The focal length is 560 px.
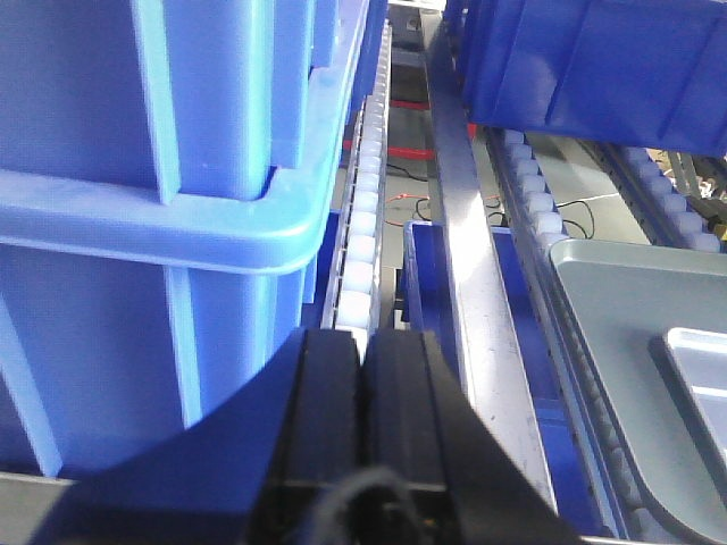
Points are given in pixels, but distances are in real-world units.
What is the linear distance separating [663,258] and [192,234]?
42.3cm

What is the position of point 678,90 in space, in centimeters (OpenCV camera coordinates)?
(34.9, -16.7, 59.6)

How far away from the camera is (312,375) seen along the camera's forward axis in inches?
3.73

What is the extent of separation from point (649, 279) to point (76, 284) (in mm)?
411

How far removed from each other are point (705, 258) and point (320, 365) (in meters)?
0.474

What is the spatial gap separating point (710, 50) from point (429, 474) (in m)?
0.648

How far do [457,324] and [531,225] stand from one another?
17.9 cm

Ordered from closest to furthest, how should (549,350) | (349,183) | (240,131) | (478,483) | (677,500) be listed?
(478,483), (240,131), (677,500), (549,350), (349,183)

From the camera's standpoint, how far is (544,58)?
1.921 ft

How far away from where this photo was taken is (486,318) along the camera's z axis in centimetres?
37.4

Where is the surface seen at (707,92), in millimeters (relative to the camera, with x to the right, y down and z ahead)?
(378, -164, 593)

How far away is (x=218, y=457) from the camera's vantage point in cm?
7.0

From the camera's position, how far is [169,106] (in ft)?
0.551

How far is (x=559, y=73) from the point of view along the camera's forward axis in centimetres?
59.4

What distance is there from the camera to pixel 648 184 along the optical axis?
2.048ft

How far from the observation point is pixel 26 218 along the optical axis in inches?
6.43

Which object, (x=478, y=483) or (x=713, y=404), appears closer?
(x=478, y=483)

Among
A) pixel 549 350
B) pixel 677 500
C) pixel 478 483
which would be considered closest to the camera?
pixel 478 483

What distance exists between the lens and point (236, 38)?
6.25 inches

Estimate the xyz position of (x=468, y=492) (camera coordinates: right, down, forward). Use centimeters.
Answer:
(1.4, 2.9, 6.6)

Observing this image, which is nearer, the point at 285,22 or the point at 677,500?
the point at 285,22

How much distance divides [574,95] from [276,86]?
1.659 feet

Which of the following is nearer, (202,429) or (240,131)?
(202,429)
